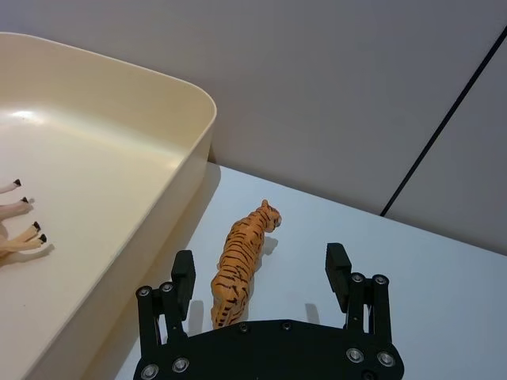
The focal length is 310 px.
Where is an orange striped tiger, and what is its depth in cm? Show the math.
Position in the image: (238, 265)
Edges: (220, 256), (257, 271)
Apparent size = sqrt((257 - 220)^2 + (271 - 256)^2) = 40 px
Real size: about 2.7 cm
Depth = focal length * real size / apparent size = 310 * 2.7 / 40 = 20.9 cm
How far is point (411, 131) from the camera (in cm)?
24.7
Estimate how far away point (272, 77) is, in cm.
25.3
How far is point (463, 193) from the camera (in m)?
0.269
